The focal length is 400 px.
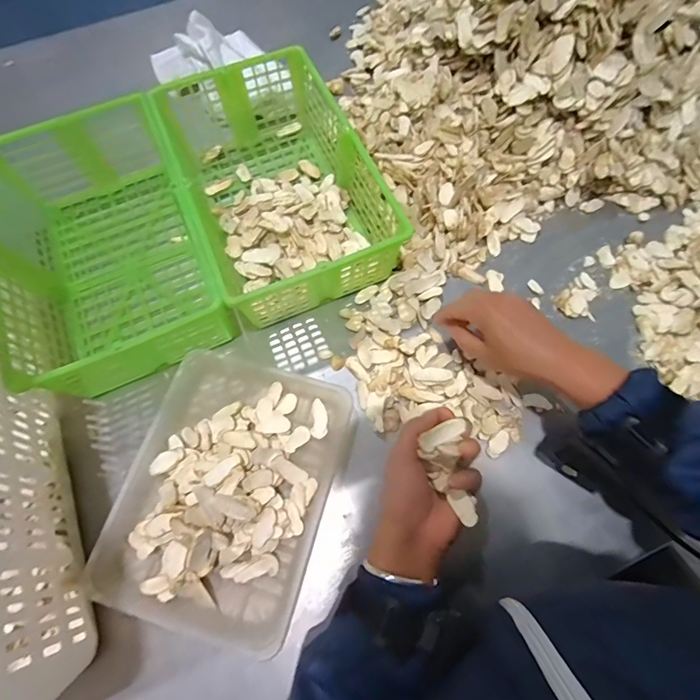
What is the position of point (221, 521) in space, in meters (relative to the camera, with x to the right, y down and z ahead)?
(-0.123, 0.163, 0.385)

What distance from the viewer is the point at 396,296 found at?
20.36 inches

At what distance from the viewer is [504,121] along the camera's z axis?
547 mm

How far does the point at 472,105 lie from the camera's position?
560 mm

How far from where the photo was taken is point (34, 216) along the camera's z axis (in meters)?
0.538

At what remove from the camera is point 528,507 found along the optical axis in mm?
422

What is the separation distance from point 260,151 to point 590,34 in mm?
449

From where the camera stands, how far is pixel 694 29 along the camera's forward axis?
50.5 centimetres

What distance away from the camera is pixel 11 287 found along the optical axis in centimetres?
44.3

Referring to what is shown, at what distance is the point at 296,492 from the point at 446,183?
441mm

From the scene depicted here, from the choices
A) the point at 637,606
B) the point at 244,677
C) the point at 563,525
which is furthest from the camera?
the point at 563,525

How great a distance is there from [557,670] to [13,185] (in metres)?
0.723

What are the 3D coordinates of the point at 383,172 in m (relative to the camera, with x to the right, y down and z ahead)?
(0.046, -0.242, 0.549)

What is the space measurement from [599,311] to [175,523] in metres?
0.532

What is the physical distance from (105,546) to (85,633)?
0.232 ft

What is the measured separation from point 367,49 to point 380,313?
48.6 cm

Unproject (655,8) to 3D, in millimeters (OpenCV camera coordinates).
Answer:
(369, -413, 488)

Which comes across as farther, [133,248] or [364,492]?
[133,248]

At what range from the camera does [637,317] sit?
49.9 cm

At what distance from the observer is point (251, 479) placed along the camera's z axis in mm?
408

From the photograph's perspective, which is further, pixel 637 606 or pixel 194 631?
pixel 194 631

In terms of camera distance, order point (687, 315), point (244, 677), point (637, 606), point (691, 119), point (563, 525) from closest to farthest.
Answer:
1. point (637, 606)
2. point (244, 677)
3. point (563, 525)
4. point (687, 315)
5. point (691, 119)

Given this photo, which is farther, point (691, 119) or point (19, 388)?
point (691, 119)
